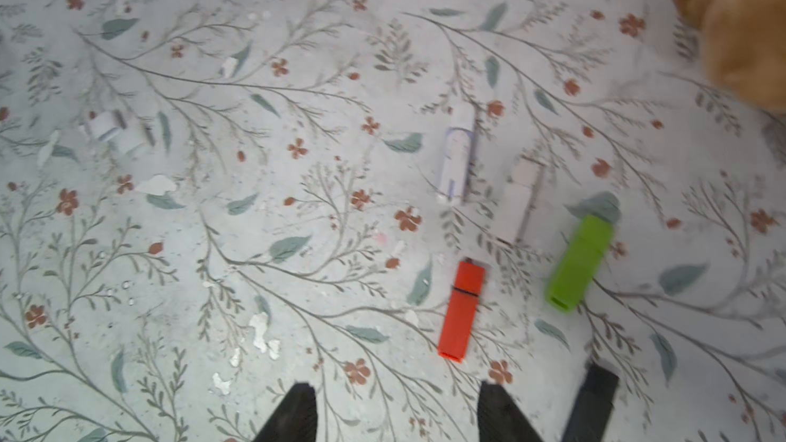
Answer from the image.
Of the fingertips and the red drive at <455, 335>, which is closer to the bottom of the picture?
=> the fingertips
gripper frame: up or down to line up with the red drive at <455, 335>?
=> down
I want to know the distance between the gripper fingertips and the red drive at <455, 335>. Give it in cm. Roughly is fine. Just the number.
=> 13
